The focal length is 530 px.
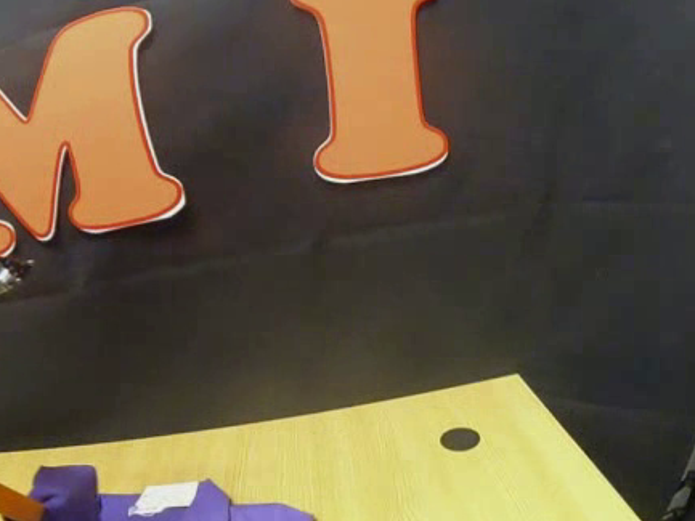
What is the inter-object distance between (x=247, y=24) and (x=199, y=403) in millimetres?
576

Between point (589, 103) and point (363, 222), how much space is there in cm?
33.1

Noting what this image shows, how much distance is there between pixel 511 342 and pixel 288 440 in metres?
0.363

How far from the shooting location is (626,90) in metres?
0.561

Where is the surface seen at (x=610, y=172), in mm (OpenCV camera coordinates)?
(337, -142, 607)

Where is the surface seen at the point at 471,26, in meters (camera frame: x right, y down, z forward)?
(0.131, -0.305, 0.518)

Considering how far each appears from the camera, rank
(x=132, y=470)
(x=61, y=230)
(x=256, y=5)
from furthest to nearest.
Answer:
(x=132, y=470) → (x=61, y=230) → (x=256, y=5)

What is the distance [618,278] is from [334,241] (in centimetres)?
40.5

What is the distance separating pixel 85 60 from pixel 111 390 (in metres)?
0.514

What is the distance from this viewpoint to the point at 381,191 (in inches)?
23.49

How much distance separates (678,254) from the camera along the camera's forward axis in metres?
0.648

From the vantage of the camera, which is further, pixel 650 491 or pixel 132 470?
pixel 650 491

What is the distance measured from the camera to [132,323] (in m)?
0.639

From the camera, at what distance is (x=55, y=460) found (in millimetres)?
687

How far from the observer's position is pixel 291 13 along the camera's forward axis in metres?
0.493

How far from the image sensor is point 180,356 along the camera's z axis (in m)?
0.672

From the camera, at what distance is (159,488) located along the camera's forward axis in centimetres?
58.7

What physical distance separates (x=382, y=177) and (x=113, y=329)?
0.412 m

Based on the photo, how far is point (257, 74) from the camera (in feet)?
1.702

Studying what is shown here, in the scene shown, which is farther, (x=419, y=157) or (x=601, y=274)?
(x=601, y=274)

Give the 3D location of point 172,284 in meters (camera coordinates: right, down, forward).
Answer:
(-0.218, 0.029, 0.620)

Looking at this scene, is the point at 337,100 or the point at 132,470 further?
the point at 132,470

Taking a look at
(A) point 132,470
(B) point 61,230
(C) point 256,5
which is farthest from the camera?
(A) point 132,470
